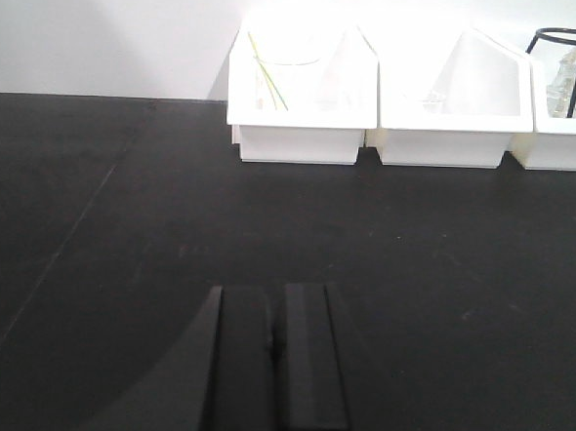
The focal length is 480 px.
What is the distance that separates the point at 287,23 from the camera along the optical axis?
0.65 m

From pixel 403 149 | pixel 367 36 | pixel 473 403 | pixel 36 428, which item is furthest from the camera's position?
pixel 367 36

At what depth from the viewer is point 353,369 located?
0.08 metres

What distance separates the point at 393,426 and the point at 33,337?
0.986 feet

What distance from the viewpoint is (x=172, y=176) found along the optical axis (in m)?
0.50

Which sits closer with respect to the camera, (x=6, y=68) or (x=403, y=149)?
(x=403, y=149)

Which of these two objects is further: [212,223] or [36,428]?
[212,223]

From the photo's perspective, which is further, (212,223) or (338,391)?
(212,223)

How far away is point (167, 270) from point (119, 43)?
0.44 metres

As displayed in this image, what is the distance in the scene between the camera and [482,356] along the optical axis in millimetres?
315

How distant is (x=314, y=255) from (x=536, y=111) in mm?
292

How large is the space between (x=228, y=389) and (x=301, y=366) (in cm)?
1.3

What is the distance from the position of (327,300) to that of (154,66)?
2.160 feet

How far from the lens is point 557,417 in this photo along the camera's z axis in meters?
0.28

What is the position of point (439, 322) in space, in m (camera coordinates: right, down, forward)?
(0.104, 0.073, 0.338)

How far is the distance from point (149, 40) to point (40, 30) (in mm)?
151

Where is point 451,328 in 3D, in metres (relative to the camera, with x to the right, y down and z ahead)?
(0.111, 0.076, 0.334)

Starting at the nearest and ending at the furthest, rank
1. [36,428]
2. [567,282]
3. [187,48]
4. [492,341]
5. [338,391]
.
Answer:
1. [338,391]
2. [36,428]
3. [492,341]
4. [567,282]
5. [187,48]

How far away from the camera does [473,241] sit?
16.70 inches

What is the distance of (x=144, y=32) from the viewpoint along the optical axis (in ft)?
2.16

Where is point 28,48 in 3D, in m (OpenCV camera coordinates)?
(-0.367, -0.237, 0.668)

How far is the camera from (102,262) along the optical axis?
1.228 feet

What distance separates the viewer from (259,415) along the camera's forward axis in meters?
0.08
